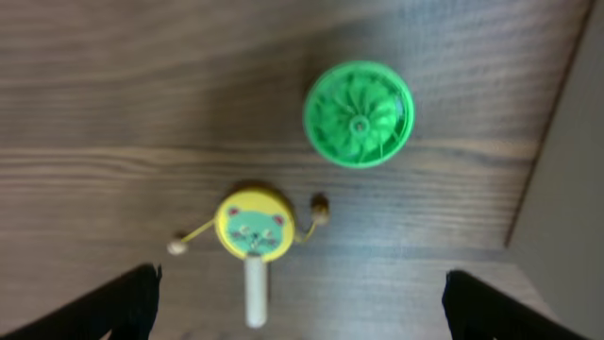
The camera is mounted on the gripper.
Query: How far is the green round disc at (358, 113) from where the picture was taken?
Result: 14.1 cm.
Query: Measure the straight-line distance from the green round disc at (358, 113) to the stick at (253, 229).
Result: 9.9 cm.
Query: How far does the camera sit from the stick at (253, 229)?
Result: 19.2 cm.
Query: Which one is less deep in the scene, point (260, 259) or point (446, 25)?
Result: Point (446, 25).
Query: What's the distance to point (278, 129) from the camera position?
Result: 17.4 cm.
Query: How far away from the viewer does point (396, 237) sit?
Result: 19.4 cm.
